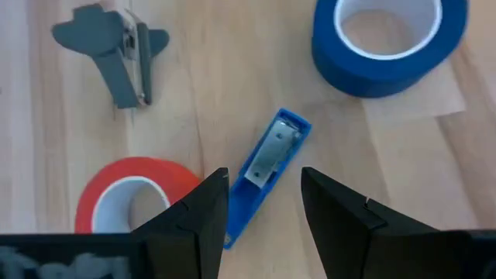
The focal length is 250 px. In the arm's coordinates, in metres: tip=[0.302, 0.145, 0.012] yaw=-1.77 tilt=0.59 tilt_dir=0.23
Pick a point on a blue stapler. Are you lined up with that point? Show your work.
Blue stapler: at (287, 132)
Where the gripper would land: (277, 181)
Gap right in the picture ≈ 0.005 m
Gap up in the picture ≈ 0.024 m
Picture right, in the arm's axes = (cos(yaw), sin(yaw)) = (cos(-1.77), sin(-1.77)) = (-0.198, -0.980)
Picture up, in the arm's axes = (-sin(yaw), cos(yaw)) = (0.980, -0.198)
Move = gap right × picture right + gap up × picture up = 0.005 × (-0.198, -0.980) + 0.024 × (0.980, -0.198) = (0.023, -0.010) m
New position = tip + move = (0.302, 0.145) + (0.023, -0.010) = (0.325, 0.135) m
Distance to move = √(0.023² + (-0.010)²) = 0.025 m
Lined up (within 0.02 m)? 0.025 ≥ 0.02, so no
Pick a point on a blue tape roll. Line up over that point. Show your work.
Blue tape roll: at (366, 77)
Where the gripper would land: (277, 181)
Gap right in the picture ≈ 0.040 m
Gap up in the picture ≈ 0.043 m
Picture right, in the arm's axes = (cos(yaw), sin(yaw)) = (cos(-1.77), sin(-1.77)) = (-0.198, -0.980)
Picture up, in the arm's axes = (-sin(yaw), cos(yaw)) = (0.980, -0.198)
Move = gap right × picture right + gap up × picture up = 0.040 × (-0.198, -0.980) + 0.043 × (0.980, -0.198) = (0.034, -0.048) m
New position = tip + move = (0.302, 0.145) + (0.034, -0.048) = (0.336, 0.097) m
Distance to move = √(0.034² + (-0.048)²) = 0.059 m
Lined up already (within 0.02 m)? 0.059 ≥ 0.02, so no
